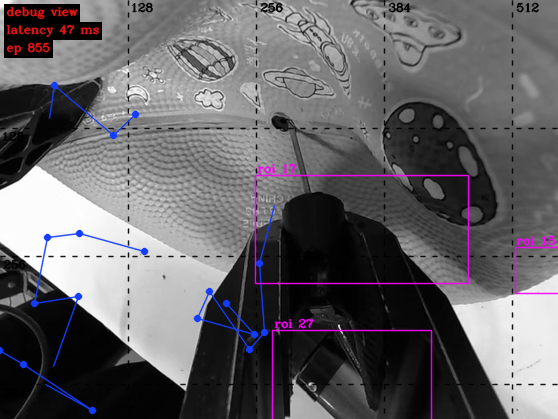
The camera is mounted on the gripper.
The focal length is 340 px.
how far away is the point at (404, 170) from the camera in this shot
6.9 cm
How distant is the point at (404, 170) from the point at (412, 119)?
1.1 cm
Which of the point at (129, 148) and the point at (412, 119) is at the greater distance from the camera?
the point at (129, 148)
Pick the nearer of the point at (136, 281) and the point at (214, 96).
the point at (214, 96)
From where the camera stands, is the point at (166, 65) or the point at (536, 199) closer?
the point at (536, 199)
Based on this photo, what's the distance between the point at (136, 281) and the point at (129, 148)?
19.3 cm
